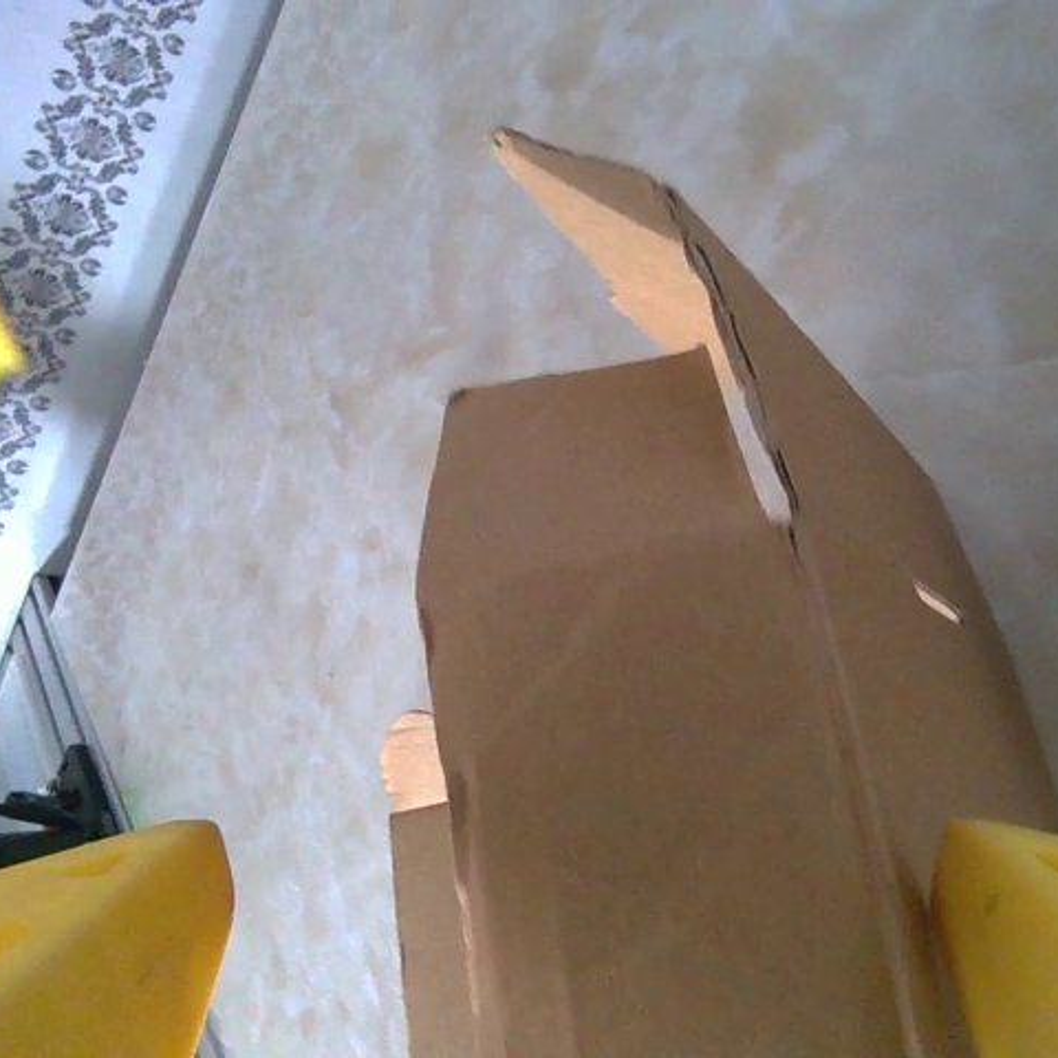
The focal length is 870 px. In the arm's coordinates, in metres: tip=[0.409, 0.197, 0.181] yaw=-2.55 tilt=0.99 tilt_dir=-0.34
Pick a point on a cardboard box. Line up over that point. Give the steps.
Cardboard box: pixel (721, 717)
Where the gripper would land: (583, 866)
Offset right in the picture ≈ 0.013 m
Offset up in the picture ≈ 0.015 m
Picture right, in the arm's axes = (cos(yaw), sin(yaw)) = (cos(-2.55), sin(-2.55)) = (-0.830, -0.558)
Picture up, in the arm's axes = (-sin(yaw), cos(yaw)) = (0.558, -0.830)
Move = offset right × picture right + offset up × picture up = 0.013 × (-0.830, -0.558) + 0.015 × (0.558, -0.830) = (-0.002, -0.020) m
Goal = tip + move = (0.409, 0.197) + (-0.002, -0.020) = (0.407, 0.177) m
Distance to move = √((-0.002)² + (-0.020)²) = 0.02010 m
Lined up before the move (within 0.02 m)? 0.02010 ≥ 0.02, so no
